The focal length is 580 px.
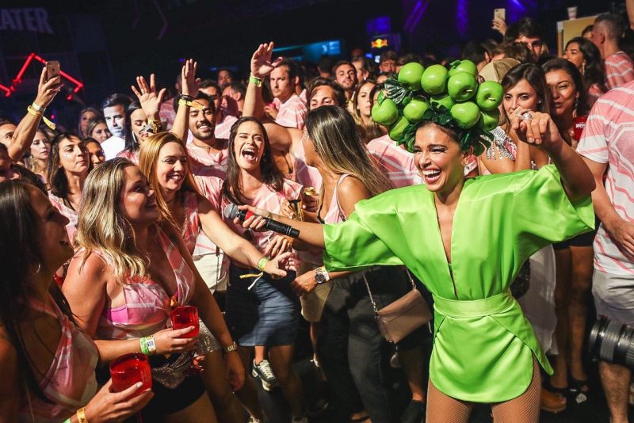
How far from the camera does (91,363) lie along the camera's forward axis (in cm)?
209

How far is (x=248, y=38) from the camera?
51.1 feet

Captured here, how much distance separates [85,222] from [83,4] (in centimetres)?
1568

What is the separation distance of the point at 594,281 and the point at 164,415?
239cm

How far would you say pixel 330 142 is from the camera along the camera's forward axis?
3.41m

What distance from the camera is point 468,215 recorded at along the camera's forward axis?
234 cm

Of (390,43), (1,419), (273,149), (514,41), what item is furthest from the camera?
(390,43)

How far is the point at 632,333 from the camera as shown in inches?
109

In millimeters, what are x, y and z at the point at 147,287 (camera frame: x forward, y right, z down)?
(2506, -733, 328)

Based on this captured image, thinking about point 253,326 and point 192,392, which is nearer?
point 192,392

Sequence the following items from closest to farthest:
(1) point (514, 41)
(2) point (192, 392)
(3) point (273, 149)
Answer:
(2) point (192, 392) → (3) point (273, 149) → (1) point (514, 41)

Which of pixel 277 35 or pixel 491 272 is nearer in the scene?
pixel 491 272

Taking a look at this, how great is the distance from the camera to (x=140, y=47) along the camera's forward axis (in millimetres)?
16078

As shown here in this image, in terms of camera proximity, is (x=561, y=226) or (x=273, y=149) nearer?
(x=561, y=226)

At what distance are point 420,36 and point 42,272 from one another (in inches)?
546

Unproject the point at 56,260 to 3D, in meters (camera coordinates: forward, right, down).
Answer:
(2.01, -0.91, 0.17)

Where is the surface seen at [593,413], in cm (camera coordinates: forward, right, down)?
(347, 166, 121)

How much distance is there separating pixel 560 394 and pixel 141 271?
269cm

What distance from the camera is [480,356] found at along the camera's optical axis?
2.37 meters

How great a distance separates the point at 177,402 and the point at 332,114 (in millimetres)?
1850

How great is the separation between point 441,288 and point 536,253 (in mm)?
1329

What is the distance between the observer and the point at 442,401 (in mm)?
2477

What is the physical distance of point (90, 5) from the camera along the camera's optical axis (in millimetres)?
16125
